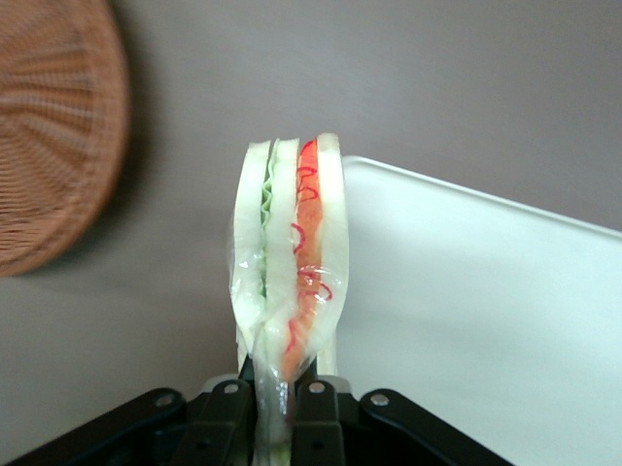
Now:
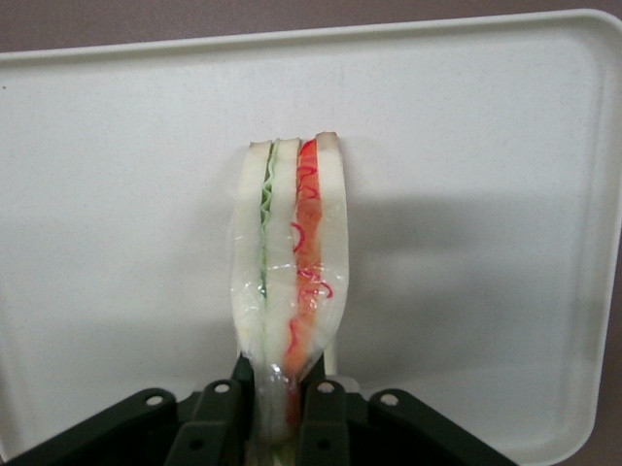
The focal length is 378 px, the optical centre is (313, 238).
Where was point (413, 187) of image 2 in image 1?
[591, 321]
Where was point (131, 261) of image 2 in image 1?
[401, 302]
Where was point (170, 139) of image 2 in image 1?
[464, 242]
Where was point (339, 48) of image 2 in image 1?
[588, 230]
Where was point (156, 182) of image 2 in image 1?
[443, 263]
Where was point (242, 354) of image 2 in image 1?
on the gripper
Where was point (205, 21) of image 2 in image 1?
[518, 187]
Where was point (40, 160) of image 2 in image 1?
[379, 225]
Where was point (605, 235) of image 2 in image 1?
out of view
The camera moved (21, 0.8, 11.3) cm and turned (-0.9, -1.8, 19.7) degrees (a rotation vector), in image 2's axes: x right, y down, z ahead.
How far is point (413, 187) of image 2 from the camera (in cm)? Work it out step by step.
Match in image 1: (591, 321)
Lens distortion: small
With the camera's turn undone = (591, 321) rotated by (0.9, 1.8, -19.7) degrees = (620, 214)
Shift in x = 620 - 413 = 207 px
Pixels from centre = 620 - 313 = 307 px
Depth = (focal length * move right - pixels from centre * move ahead) / shift = (378 * 21 - 307 * 11.3) / 207 = (7938 - 3469.1) / 207 = 4468.9 / 207 = 21.6 cm
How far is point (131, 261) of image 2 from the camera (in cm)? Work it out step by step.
Match in image 1: (401, 302)
Lens distortion: small
With the camera's turn undone = (401, 302) rotated by (0.9, 1.8, -19.7) degrees = (429, 261)
Shift in x = 429 - 131 = 298 px
Pixels from centre = 429 - 313 = 116 px
Depth = (focal length * move right - pixels from centre * move ahead) / shift = (378 * 21 - 116 * 11.3) / 298 = (7938 - 1310.8) / 298 = 6627.2 / 298 = 22.2 cm
